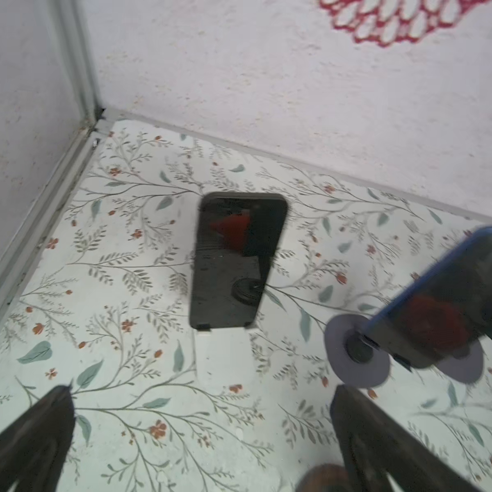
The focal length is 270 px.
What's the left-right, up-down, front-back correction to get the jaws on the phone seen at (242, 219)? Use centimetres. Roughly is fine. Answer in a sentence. To land the fingertips on the phone seen at (242, 219), translate the gripper 2cm right, 1cm up and 13cm forward.
